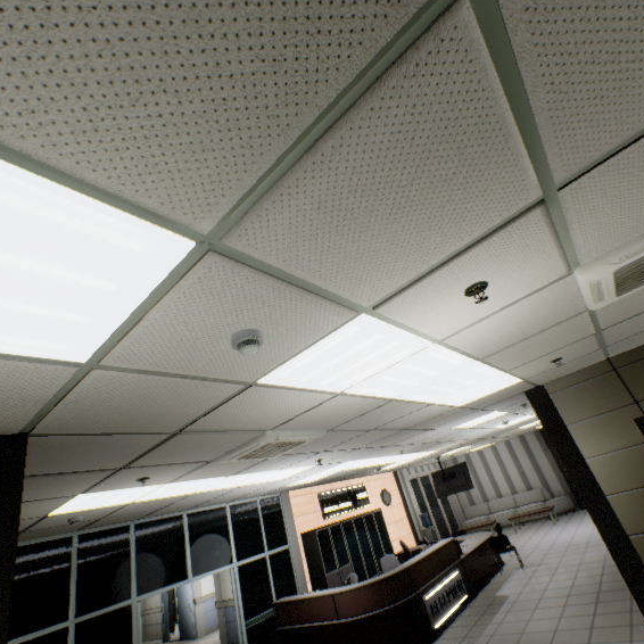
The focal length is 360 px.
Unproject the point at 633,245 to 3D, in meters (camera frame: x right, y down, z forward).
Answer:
(1.84, -0.45, 2.13)

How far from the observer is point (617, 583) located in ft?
20.5

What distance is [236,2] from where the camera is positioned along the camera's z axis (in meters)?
0.76

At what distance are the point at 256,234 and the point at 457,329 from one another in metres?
1.84

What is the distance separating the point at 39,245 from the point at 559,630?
7714mm

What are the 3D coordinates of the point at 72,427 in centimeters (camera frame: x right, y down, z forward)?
(-160, 68, 236)

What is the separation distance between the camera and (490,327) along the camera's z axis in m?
2.78

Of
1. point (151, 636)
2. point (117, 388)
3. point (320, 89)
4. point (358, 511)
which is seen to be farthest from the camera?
point (151, 636)

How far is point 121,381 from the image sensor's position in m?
2.00

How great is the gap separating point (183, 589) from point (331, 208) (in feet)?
53.5

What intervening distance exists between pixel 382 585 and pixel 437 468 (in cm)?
1205

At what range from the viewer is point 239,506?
865 cm

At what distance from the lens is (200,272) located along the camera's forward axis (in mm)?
1412

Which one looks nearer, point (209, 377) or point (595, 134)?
point (595, 134)

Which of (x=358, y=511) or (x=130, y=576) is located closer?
(x=130, y=576)

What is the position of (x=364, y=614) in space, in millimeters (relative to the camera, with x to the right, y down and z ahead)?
(730, 4992, 6020)

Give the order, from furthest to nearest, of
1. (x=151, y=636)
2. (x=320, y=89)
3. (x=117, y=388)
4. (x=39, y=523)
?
1. (x=151, y=636)
2. (x=39, y=523)
3. (x=117, y=388)
4. (x=320, y=89)

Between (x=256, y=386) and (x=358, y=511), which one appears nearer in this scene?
(x=256, y=386)

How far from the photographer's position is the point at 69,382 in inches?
74.7

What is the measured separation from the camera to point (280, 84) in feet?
2.98

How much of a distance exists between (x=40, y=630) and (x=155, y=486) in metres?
3.21

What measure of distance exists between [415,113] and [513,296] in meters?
1.71

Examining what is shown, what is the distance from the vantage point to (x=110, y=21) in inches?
28.9
